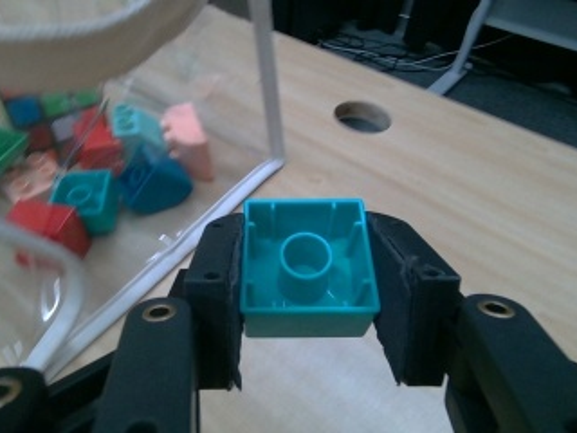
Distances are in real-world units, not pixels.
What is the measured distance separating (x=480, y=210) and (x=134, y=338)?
270 mm

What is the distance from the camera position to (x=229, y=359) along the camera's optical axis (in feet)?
0.237

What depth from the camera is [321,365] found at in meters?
0.191

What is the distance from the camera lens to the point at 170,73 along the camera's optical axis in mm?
362

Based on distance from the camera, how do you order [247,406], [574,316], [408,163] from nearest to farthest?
[247,406], [574,316], [408,163]

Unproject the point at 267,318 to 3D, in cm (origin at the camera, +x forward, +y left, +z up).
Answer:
(8.5, 0.5, -2.2)

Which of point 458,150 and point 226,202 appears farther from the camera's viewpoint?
point 458,150

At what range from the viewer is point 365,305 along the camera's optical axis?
8.8 cm

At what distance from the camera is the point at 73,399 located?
0.193ft

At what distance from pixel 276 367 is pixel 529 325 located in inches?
5.64

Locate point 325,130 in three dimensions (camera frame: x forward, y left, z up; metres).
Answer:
(0.324, -0.030, 0.070)

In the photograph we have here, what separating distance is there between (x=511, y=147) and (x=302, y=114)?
17.7 centimetres

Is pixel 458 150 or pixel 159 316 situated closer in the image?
pixel 159 316

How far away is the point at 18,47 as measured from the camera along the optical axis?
0.088 m

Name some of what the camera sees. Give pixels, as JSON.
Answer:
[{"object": "teal brick", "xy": [305, 269]}]

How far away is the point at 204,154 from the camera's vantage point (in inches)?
9.94

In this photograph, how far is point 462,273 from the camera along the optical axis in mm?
238

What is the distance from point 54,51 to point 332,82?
31.6 cm
